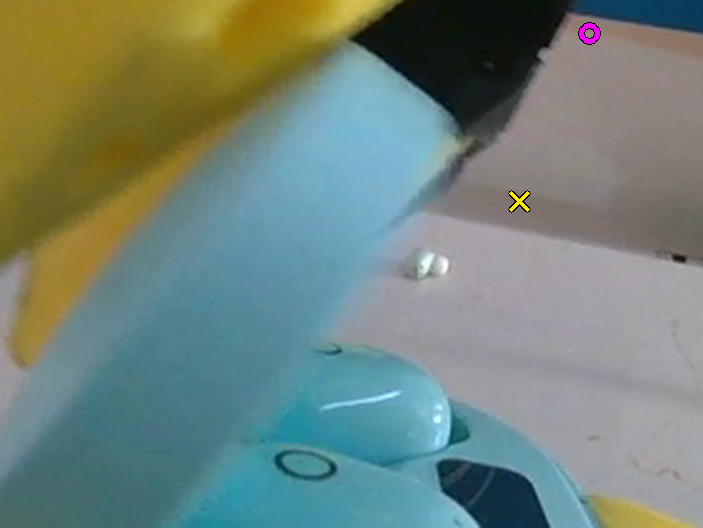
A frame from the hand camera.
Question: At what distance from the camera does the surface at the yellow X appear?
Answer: 72.7 centimetres

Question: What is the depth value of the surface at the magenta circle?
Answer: 64.6 centimetres

